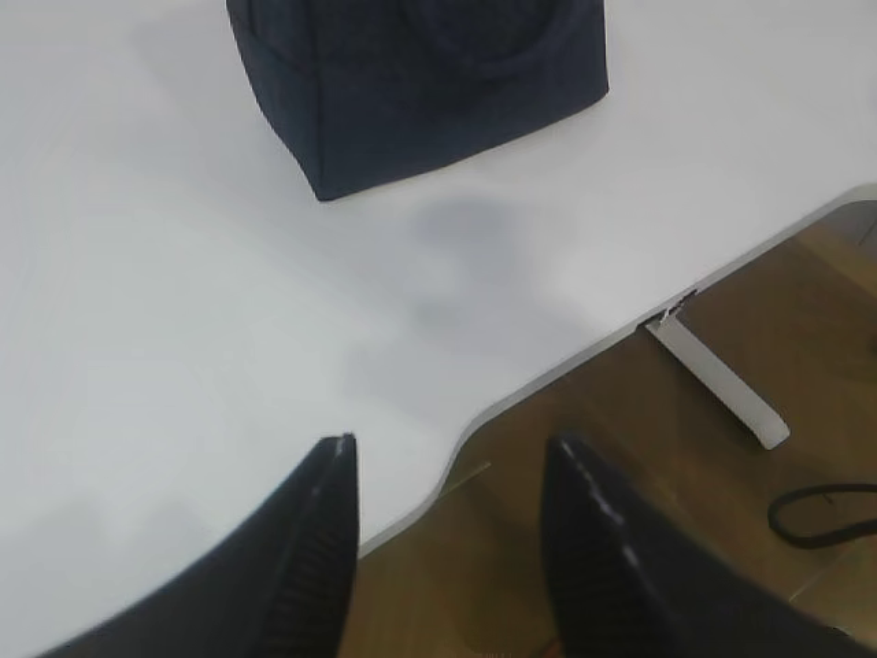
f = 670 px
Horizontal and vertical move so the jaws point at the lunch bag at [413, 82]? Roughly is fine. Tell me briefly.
Jog 0.02 m left and 0.06 m up.

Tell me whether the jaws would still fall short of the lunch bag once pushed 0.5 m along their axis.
no

